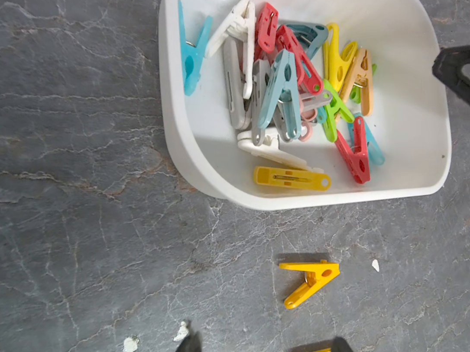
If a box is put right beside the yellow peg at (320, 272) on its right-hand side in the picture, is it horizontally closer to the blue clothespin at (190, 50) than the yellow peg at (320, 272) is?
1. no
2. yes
1

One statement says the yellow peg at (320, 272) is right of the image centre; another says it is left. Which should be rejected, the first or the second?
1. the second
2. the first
1

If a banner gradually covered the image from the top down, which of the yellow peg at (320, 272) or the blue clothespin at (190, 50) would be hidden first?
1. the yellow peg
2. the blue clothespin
2

